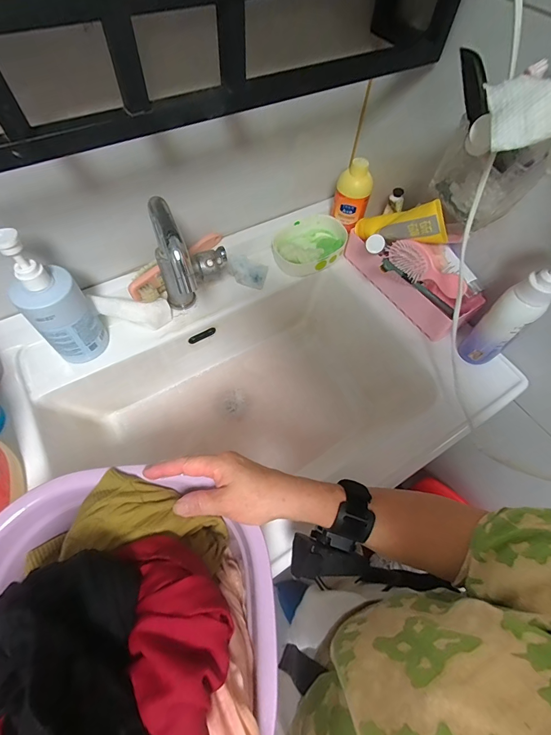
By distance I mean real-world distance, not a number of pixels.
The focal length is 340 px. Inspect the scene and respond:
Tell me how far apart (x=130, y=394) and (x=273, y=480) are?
0.38 metres

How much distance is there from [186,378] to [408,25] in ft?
2.00

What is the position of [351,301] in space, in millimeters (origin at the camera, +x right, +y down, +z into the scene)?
(141, -121, 622)

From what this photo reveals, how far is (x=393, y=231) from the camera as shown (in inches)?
20.56

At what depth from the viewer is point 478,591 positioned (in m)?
0.29

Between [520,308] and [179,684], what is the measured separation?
508 mm

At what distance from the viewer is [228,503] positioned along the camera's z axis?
0.30 m

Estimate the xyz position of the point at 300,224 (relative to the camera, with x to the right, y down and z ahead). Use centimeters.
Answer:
(4.8, -27.5, 64.7)

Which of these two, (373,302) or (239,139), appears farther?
(373,302)

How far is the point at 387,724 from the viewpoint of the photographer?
8.12 inches

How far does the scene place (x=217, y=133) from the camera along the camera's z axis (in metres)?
0.48

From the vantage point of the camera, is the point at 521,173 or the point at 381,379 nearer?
the point at 521,173

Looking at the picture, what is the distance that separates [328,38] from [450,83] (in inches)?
8.37

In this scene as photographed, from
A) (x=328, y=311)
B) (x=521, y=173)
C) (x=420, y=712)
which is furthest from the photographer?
(x=328, y=311)

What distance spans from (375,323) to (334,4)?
1.529 ft

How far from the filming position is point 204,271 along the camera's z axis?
532mm

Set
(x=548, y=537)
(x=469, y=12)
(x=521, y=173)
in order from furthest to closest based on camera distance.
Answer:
1. (x=469, y=12)
2. (x=521, y=173)
3. (x=548, y=537)

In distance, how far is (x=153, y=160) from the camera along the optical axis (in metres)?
0.46

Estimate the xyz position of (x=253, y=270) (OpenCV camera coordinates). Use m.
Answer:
(-0.039, -0.171, 0.597)

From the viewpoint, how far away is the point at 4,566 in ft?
1.03

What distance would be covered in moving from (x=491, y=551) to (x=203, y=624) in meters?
0.24

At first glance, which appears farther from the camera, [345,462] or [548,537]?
[345,462]

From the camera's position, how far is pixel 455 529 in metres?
0.31
